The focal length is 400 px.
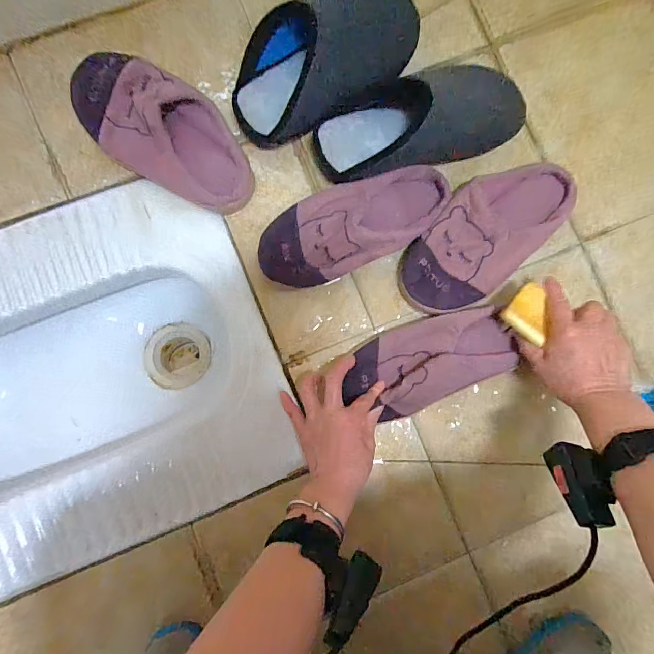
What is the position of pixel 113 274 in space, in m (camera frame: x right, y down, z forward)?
(-0.269, -0.066, 0.502)

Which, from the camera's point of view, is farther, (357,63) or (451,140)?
(451,140)

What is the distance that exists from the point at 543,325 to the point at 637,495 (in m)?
0.198

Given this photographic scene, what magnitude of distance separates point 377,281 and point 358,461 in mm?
223

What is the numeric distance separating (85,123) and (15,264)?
0.196m

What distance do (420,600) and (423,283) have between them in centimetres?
37.4

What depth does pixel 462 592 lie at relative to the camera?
1.551ft

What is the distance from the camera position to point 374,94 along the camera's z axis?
0.463m

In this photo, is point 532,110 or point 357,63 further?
point 532,110

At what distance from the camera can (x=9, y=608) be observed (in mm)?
466

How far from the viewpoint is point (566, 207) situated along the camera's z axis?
0.501 meters

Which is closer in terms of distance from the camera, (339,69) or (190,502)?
(339,69)

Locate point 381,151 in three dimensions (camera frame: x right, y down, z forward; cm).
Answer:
(6.5, -20.7, 47.1)

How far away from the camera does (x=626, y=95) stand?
0.532m

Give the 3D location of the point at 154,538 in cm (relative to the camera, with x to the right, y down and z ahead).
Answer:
(-20.8, 25.5, 48.0)

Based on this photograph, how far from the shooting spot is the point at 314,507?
1.206ft

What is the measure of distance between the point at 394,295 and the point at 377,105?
8.94 inches

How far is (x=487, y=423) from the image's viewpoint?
0.506 meters

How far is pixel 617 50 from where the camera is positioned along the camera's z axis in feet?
1.769

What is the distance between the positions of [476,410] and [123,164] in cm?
54.4

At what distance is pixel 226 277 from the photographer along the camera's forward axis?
0.508 meters
